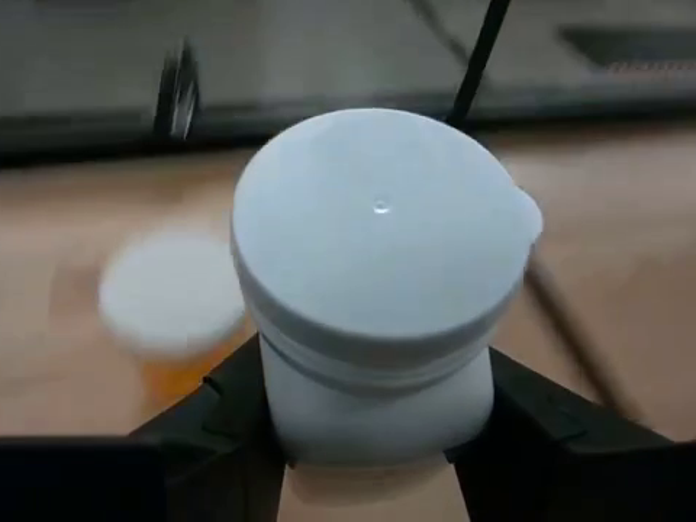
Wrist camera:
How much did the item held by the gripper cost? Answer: I can't tell its price from the photo.
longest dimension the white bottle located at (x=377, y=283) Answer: 5.7 cm
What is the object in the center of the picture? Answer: It is a small white plastic container with a round lid.
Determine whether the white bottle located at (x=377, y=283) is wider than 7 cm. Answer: no
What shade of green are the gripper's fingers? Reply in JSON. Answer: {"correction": "The gripper's fingers are not green", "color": "black"}
